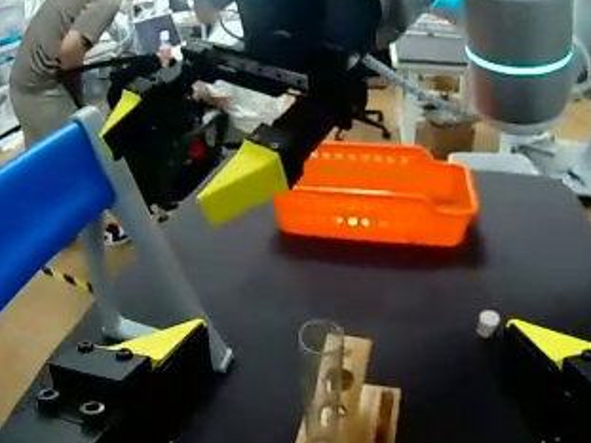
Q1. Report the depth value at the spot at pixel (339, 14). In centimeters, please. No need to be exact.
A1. 21

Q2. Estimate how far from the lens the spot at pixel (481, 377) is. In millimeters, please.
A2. 358

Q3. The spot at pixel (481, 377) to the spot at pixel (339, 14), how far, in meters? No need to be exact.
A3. 0.36

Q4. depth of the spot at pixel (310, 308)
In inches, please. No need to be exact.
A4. 18

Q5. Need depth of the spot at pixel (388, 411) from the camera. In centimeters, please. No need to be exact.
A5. 29

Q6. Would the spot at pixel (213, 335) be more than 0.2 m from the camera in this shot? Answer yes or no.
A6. yes

